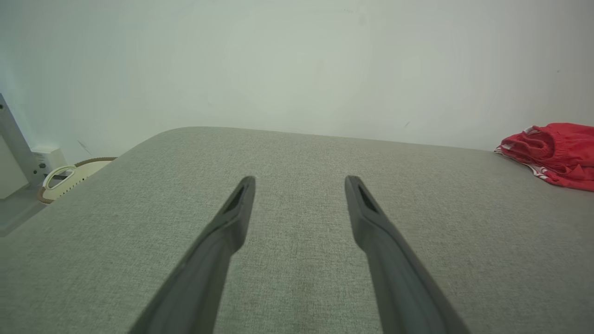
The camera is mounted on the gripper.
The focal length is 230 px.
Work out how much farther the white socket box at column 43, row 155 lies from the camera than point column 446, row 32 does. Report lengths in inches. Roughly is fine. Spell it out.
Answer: seven inches
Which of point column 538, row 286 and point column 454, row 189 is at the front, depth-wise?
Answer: point column 538, row 286
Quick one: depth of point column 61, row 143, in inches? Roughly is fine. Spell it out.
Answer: twenty-eight inches
